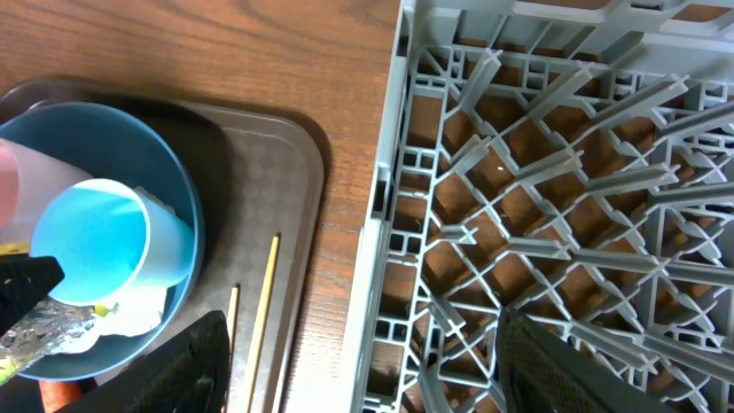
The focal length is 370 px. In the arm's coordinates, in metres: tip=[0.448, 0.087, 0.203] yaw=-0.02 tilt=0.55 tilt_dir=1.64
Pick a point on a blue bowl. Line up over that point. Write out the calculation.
Blue bowl: at (87, 133)
Spot straight below the gripper: (376, 290)
Offset right in the picture ~ -0.236 m
Offset up in the picture ~ 0.116 m
Picture right, in the arm's axes = (cos(yaw), sin(yaw)) = (cos(-0.02), sin(-0.02)) = (1.000, -0.020)
Picture up, in the arm's axes = (-sin(yaw), cos(yaw)) = (0.020, 1.000)
Move = offset right * picture right + offset up * picture up = -0.236 * (1.000, -0.020) + 0.116 * (0.020, 1.000) = (-0.234, 0.121) m
Goal = tip + move = (0.448, 0.087) + (-0.234, 0.121) = (0.214, 0.208) m
Distance to move = sqrt((-0.234)**2 + 0.121**2) = 0.263 m
Already lined up (within 0.02 m)? 0.263 >= 0.02, so no
